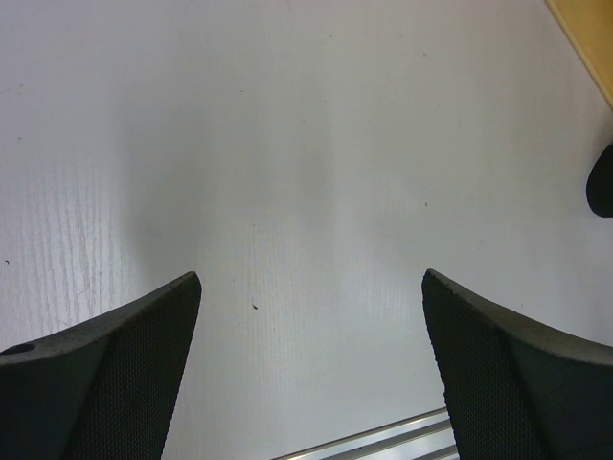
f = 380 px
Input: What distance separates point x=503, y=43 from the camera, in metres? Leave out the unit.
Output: 0.384
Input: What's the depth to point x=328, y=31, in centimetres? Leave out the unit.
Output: 30.2
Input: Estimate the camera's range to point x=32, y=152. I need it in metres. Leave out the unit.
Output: 0.227
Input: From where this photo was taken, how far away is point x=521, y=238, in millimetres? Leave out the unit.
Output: 412
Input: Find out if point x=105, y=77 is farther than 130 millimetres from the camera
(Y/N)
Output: Y
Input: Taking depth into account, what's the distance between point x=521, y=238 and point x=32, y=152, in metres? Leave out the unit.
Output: 0.447
